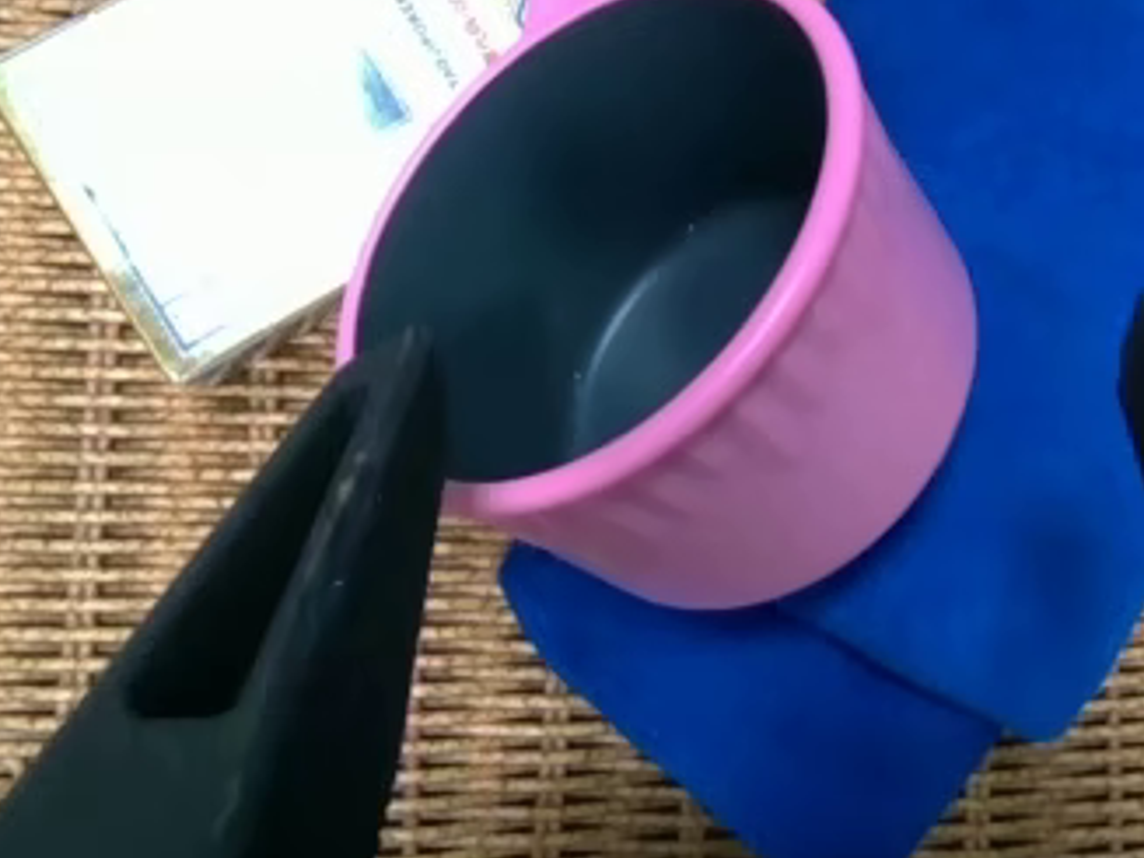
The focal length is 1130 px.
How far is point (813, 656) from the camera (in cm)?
19.5
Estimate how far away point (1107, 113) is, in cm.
19.0
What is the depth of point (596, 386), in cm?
18.1
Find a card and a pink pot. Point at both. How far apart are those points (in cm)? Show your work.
Card: pixel (243, 117), depth: about 19.5 cm
Pink pot: pixel (680, 285), depth: about 18.1 cm
Difference across the image: about 8.2 cm
Depth difference = 19.5 - 18.1 = 1.4 cm
Total distance = sqrt(difference across the image^2 + depth difference^2) = sqrt(8.2^2 + 1.4^2) = 8.3 cm
